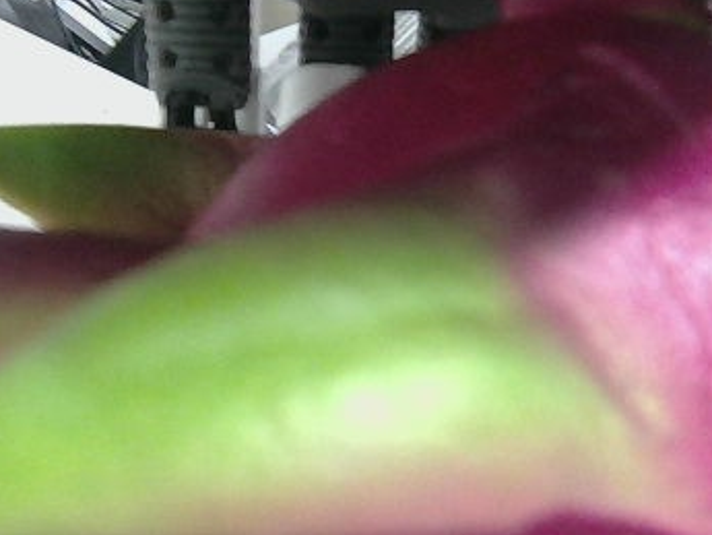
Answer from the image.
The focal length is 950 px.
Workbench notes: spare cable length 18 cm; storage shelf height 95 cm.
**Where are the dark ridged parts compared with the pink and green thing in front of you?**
The dark ridged parts are behind the pink and green thing, at the top of your view.

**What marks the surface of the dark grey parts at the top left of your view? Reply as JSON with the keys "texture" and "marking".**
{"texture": "ridged", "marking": "dark round spots"}

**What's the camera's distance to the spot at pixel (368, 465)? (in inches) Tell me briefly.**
Around 2.9 inches.

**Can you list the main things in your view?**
A pink and green fruit, dark ridged parts, a white surface

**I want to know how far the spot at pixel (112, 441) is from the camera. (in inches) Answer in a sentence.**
The depth is 3.0 inches.

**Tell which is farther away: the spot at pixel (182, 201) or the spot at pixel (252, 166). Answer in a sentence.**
The spot at pixel (182, 201) lies farther out.

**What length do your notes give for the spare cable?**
18 cm

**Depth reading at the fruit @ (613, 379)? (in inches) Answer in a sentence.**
It's roughly 3.1 inches from the lens.

